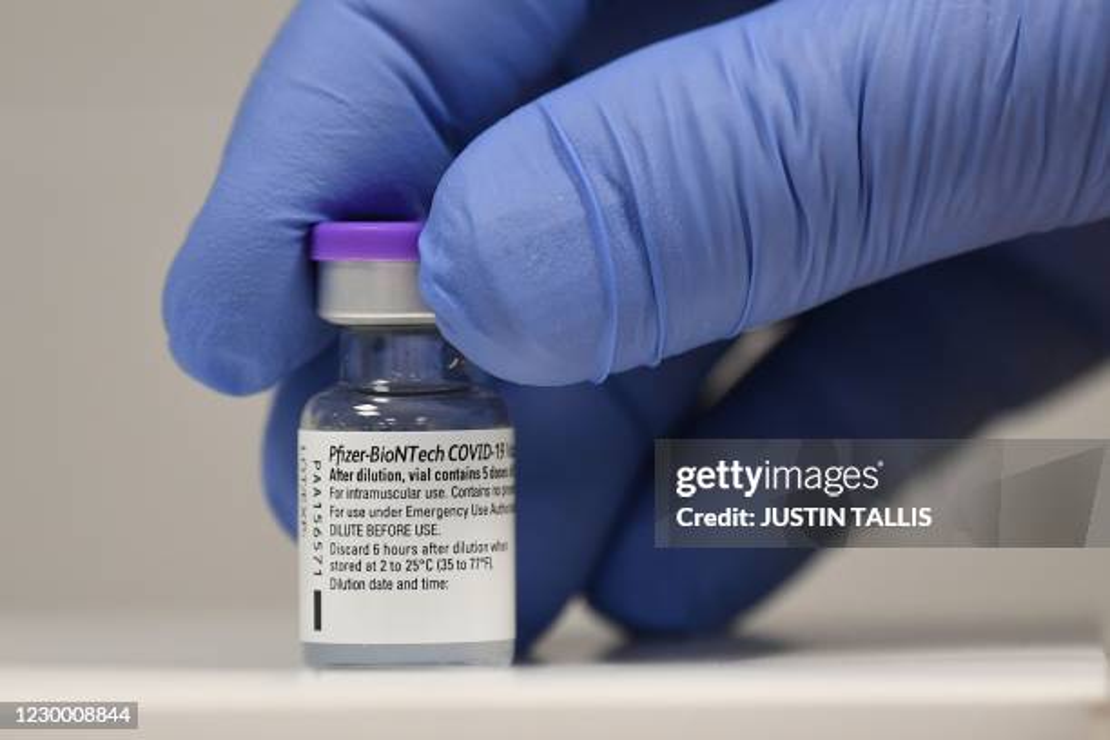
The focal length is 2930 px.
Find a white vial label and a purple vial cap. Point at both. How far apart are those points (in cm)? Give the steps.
White vial label: at (407, 535), depth ~ 22.5 cm
Purple vial cap: at (367, 242), depth ~ 22.5 cm
Gap in the image plane ~ 2.3 cm
Depth gap = 22.5 - 22.5 = 0.0 cm
Distance = sqrt(gap in the image plane**2 + depth gap**2) = sqrt(2.3**2 + 0.0**2) = 2.3 cm
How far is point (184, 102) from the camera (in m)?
0.306
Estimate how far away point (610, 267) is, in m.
0.217
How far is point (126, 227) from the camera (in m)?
0.306
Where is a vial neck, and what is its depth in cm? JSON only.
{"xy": [399, 360], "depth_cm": 23.1}
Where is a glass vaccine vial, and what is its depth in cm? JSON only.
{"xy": [399, 476], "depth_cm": 22.4}
